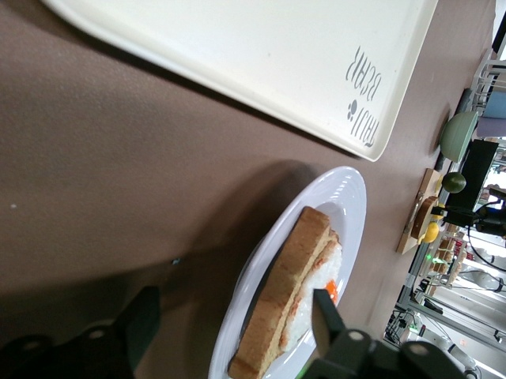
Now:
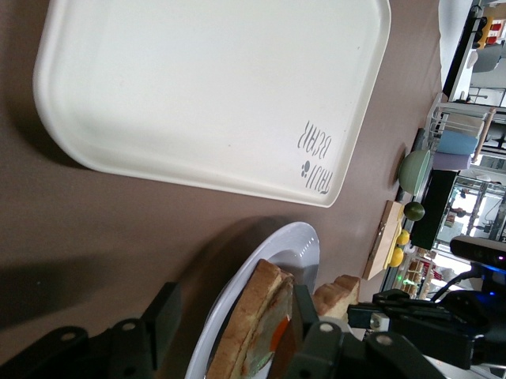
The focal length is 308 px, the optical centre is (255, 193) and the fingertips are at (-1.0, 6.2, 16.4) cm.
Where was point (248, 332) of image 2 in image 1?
[290, 295]
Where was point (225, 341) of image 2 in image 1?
[263, 305]
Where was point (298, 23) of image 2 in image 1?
out of view
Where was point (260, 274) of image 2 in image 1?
[305, 224]
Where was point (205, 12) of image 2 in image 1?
out of view
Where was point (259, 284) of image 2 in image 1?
[305, 236]
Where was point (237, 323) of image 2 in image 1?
[277, 283]
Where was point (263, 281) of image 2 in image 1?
[310, 233]
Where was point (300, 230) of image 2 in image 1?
[348, 178]
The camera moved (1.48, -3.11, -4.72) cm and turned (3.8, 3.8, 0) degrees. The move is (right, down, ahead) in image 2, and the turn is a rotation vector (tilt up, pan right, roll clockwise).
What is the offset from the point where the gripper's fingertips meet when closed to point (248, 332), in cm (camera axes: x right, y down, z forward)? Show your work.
In image 1: (290, 295)
Lens distortion: small
Corrected for the turn = (290, 295) rotated by (-3.8, -3.8, 0) degrees = (270, 318)
Disparity in x = 270 - 248 = 22 px
Pixels from centre = 270 - 255 = 15 px
Depth = (focal length * move right - pixels from centre * move ahead) / disparity = (308 * 1.48 - 15 * (-4.72)) / 22 = (455.84 - (-70.8)) / 22 = 526.64 / 22 = 23.9 cm
Right of the camera ~ -0.5 cm
Down from the camera ~ 11.0 cm
From the fingertips = (right, down, depth) - fingertips = (-0.5, 11.0, 23.9) - (-1.0, 6.2, 16.4) = (0.5, 4.8, 7.5) cm
Would closing now pinch that exact spot? no
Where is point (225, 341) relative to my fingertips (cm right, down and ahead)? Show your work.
In image 1: (263, 305)
Lens distortion: small
Corrected for the turn = (263, 305) rotated by (-3.8, -3.8, 0) degrees = (242, 329)
Disparity in x = 242 - 225 = 17 px
Pixels from centre = 242 - 255 = -13 px
Depth = (focal length * move right - pixels from centre * move ahead) / disparity = (308 * 1.48 - (-13) * (-4.72)) / 17 = (455.84 - 61.36) / 17 = 394.48 / 17 = 23.2 cm
Right of the camera ~ -2.3 cm
Down from the camera ~ 11.3 cm
From the fingertips = (right, down, depth) - fingertips = (-2.3, 11.3, 23.2) - (-1.0, 6.2, 16.4) = (-1.3, 5.1, 6.8) cm
Would closing now pinch that exact spot? no
